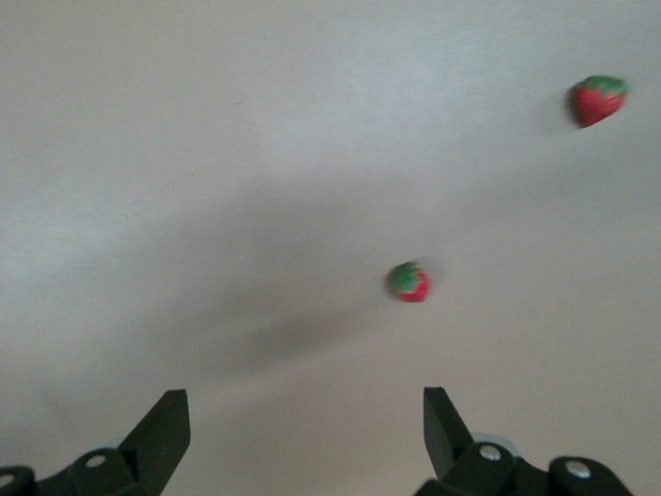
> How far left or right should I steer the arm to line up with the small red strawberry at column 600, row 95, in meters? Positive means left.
-0.210
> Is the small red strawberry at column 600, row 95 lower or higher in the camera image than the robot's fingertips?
higher
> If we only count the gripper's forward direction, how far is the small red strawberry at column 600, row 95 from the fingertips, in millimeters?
147
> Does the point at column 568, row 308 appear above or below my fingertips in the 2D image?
above
